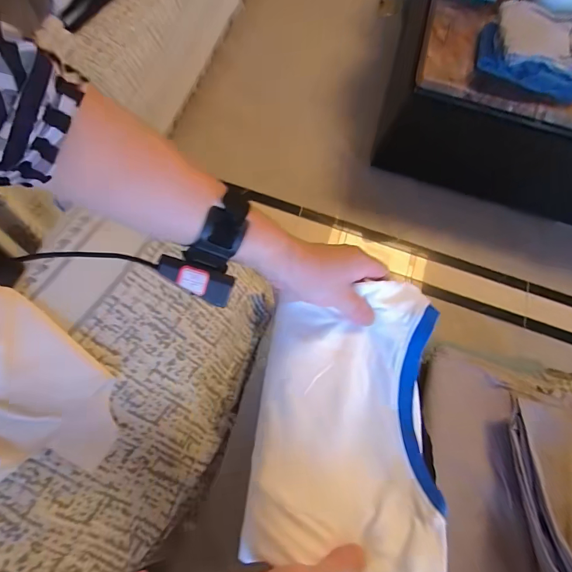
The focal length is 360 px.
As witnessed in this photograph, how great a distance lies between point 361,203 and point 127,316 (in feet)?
3.444

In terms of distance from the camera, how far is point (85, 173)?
10.17 inches

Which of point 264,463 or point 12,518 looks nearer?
point 264,463

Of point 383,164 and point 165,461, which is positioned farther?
point 383,164

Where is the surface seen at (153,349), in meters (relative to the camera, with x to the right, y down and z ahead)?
(-0.201, 0.095, 0.528)

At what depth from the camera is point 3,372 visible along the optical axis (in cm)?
45.2

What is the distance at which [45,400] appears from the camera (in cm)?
46.5

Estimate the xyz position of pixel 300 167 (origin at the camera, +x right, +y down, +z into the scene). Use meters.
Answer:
(0.047, -0.439, 1.311)

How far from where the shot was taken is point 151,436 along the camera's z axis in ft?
1.695

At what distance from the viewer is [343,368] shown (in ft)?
1.172

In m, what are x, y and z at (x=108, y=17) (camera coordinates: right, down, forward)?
(-0.443, -0.668, 0.834)

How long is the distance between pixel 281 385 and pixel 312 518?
11.2 cm

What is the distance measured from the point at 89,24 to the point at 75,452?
95.1 centimetres

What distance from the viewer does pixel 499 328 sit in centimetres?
121.4

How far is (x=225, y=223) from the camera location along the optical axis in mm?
293

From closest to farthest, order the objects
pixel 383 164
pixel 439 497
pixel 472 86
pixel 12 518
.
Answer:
pixel 439 497 < pixel 12 518 < pixel 472 86 < pixel 383 164

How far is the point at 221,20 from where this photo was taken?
129.1cm

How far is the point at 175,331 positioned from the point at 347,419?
12.25 inches

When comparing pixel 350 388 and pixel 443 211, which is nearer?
pixel 350 388

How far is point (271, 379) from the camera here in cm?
36.5

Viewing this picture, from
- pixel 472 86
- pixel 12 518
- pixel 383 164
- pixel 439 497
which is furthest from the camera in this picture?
pixel 383 164

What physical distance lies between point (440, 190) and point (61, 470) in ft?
4.635

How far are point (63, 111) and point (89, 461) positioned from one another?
45.6 cm
